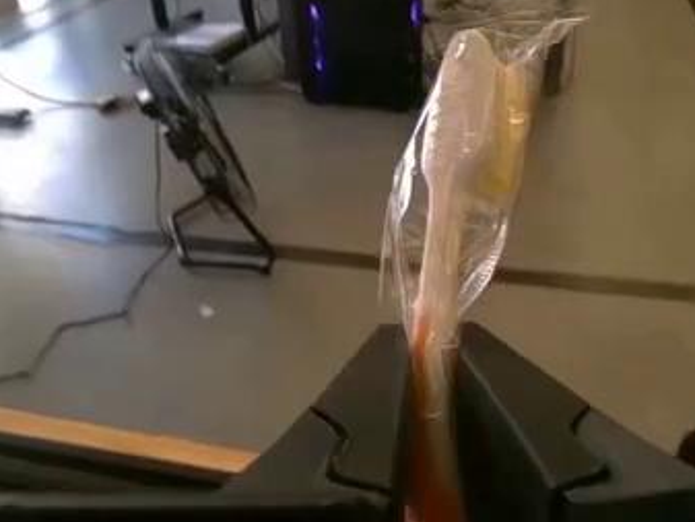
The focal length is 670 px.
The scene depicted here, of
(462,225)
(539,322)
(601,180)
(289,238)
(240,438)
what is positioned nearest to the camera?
(462,225)

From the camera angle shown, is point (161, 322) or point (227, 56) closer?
point (161, 322)

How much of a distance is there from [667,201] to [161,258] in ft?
5.098

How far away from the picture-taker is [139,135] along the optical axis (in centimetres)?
262.3

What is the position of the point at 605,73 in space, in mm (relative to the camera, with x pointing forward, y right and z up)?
(2944, 1166, 849)

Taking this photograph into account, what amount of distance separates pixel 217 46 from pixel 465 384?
10.146 feet

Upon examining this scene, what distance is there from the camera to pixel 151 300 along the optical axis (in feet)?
5.835

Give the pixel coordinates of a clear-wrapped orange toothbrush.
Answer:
[467,131]

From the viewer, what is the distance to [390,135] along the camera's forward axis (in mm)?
2513

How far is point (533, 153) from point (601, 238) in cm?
55.4

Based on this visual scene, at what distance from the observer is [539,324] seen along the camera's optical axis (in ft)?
5.367

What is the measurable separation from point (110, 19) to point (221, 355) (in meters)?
3.005

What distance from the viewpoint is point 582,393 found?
1.446 metres

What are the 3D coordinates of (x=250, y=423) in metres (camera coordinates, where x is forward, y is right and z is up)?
(1.420, -0.201, -0.339)

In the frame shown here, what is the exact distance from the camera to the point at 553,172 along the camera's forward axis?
88.42 inches

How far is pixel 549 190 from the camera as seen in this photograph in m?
2.146

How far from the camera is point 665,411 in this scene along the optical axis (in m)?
1.389
